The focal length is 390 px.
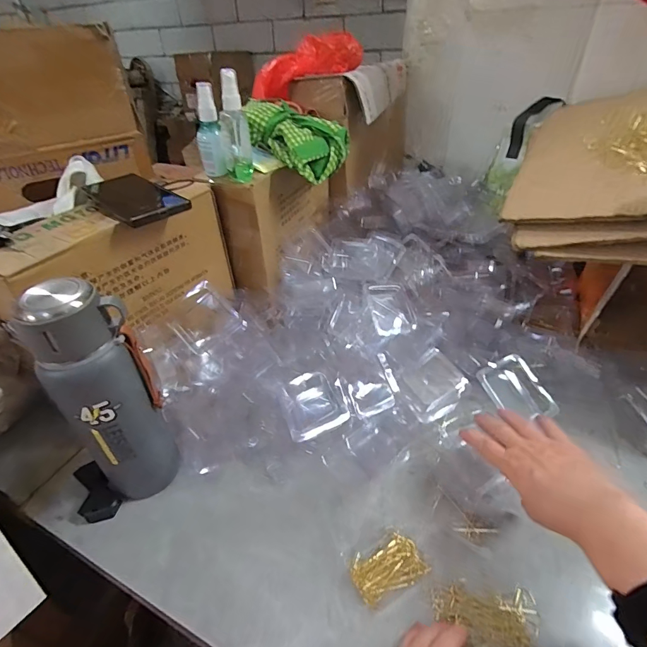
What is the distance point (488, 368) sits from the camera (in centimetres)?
54.1

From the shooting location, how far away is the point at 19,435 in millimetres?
565

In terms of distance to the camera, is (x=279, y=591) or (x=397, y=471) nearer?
(x=279, y=591)

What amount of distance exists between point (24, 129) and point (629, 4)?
0.97 metres

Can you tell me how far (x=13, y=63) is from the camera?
20.02 inches

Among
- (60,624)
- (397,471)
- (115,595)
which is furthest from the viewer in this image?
(115,595)

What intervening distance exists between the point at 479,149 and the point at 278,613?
3.346 feet

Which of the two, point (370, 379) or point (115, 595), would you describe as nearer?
point (370, 379)

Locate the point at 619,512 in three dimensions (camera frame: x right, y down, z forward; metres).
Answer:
(0.218, 0.139, 0.293)

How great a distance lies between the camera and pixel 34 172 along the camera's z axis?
1.942 ft

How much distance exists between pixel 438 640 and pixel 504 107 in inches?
39.64

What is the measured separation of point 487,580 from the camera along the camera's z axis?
0.39m

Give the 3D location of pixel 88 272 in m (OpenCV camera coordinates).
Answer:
(-0.271, -0.059, 0.444)

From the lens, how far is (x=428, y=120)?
3.228 ft

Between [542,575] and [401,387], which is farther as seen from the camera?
[401,387]

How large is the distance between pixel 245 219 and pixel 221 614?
0.48 metres

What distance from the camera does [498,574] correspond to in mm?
398

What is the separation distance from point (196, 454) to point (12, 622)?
0.23 m

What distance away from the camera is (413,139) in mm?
1022

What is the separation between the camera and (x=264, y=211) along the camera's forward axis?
0.59 meters

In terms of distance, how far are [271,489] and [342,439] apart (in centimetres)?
10.6

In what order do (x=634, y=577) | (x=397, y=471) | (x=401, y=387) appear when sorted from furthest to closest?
(x=401, y=387) → (x=397, y=471) → (x=634, y=577)

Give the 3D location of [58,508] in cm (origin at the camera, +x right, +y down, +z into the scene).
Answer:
(-32.1, 22.3, 47.3)
